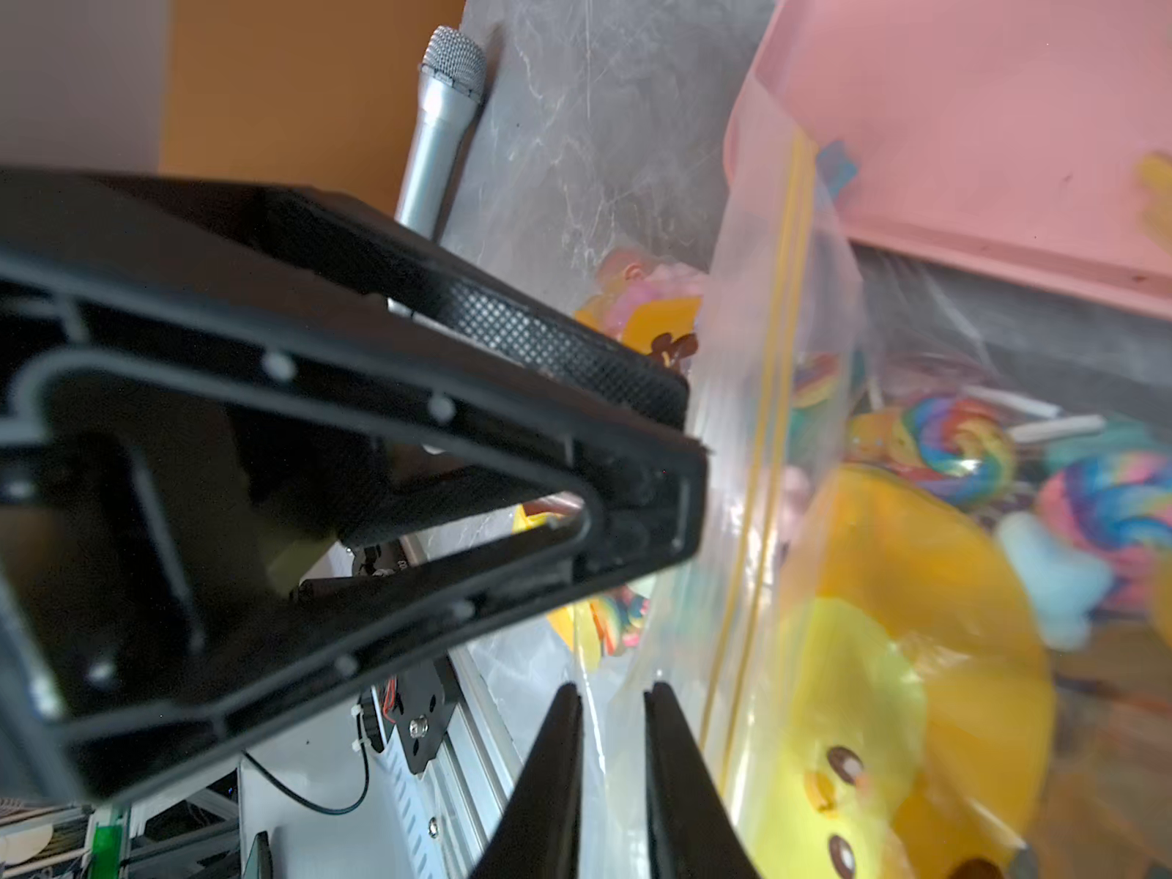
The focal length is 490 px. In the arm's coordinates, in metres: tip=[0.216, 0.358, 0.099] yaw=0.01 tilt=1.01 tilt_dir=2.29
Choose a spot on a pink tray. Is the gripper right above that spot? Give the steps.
Pink tray: pixel (996, 108)
Where the gripper would land: (815, 654)
Offset right in the picture ≈ 0.065 m
Offset up in the picture ≈ 0.139 m
Picture right, in the arm's axes = (cos(yaw), sin(yaw)) = (cos(0.01), sin(0.01)) = (1.000, 0.010)
Picture up, in the arm's axes = (-sin(yaw), cos(yaw)) = (-0.010, 1.000)
Move = offset right × picture right + offset up × picture up = 0.065 × (1.000, 0.010) + 0.139 × (-0.010, 1.000) = (0.064, 0.140) m
Goal = tip + move = (0.216, 0.358) + (0.064, 0.140) = (0.280, 0.498) m
Length of the move = √(0.064² + 0.140²) = 0.154 m
Lined up (within 0.02 m)? 0.154 ≥ 0.02, so no
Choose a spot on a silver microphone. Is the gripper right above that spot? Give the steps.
Silver microphone: pixel (454, 59)
Where the gripper would land: (815, 654)
Offset right in the picture ≈ -0.216 m
Offset up in the picture ≈ 0.354 m
Picture right, in the arm's axes = (cos(yaw), sin(yaw)) = (cos(0.01), sin(0.01)) = (1.000, 0.010)
Picture up, in the arm's axes = (-sin(yaw), cos(yaw)) = (-0.010, 1.000)
Move = offset right × picture right + offset up × picture up = -0.216 × (1.000, 0.010) + 0.354 × (-0.010, 1.000) = (-0.220, 0.352) m
Goal = tip + move = (0.216, 0.358) + (-0.220, 0.352) = (-0.004, 0.710) m
Length of the move = √((-0.220)² + 0.352²) = 0.415 m
Lined up (within 0.02 m)? 0.415 ≥ 0.02, so no
